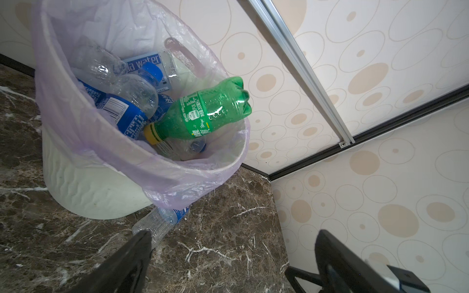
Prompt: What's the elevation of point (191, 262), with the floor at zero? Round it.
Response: 0 centimeters.

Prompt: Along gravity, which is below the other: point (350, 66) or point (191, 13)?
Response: Point (191, 13).

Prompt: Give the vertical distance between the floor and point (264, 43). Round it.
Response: 38 centimeters.

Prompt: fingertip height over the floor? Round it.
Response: 35 centimeters.

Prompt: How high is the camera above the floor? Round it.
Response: 43 centimeters.

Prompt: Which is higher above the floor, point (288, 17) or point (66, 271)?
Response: Point (288, 17).

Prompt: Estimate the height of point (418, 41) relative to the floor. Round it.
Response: 66 centimeters.

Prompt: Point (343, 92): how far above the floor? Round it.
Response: 47 centimeters.

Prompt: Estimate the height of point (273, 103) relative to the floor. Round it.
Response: 29 centimeters.

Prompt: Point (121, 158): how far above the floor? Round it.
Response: 29 centimeters.

